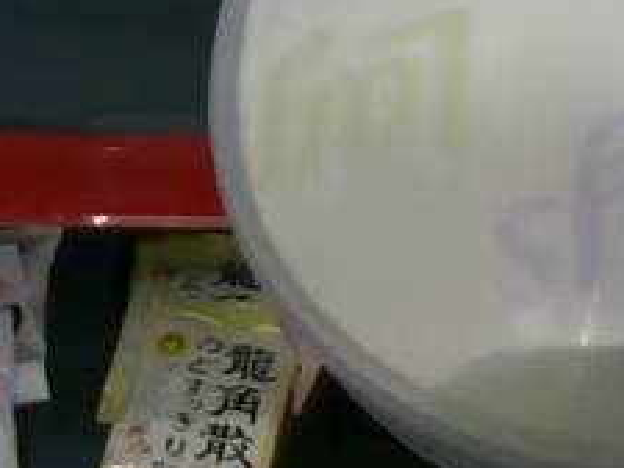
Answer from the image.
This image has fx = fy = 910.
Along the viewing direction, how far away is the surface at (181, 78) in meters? 0.420 metres
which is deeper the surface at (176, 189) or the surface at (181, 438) the surface at (181, 438)
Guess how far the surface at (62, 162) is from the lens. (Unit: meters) 0.400 metres
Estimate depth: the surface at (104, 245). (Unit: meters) 0.886 metres
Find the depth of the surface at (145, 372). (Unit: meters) 0.771 metres
